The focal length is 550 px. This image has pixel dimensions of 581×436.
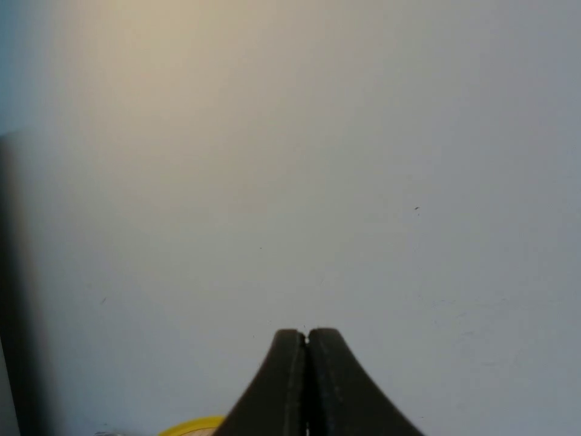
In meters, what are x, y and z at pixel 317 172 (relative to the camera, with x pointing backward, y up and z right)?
(-0.767, 0.064, 0.038)

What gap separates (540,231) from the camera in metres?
0.62

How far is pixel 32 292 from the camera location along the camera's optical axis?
1.23 metres

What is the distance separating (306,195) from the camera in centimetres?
78.4

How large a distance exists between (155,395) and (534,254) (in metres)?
0.75

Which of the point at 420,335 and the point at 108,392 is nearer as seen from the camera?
the point at 420,335

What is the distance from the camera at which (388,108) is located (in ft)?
2.28

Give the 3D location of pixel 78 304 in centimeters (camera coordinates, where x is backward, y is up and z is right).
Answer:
(-113.6, -18.0, -43.8)

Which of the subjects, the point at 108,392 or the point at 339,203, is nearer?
the point at 339,203

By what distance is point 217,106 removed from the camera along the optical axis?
0.84 metres

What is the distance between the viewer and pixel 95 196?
1037 mm

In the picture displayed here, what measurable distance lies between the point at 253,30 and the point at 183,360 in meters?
0.58

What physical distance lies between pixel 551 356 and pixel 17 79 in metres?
1.06

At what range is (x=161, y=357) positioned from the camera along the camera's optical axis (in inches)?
40.31

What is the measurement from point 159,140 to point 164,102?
6.5 cm

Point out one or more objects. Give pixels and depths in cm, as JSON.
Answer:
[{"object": "wall", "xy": [373, 181], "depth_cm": 72.4}]

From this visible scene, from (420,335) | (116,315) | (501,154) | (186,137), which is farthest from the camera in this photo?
(116,315)

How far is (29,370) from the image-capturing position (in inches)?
51.23
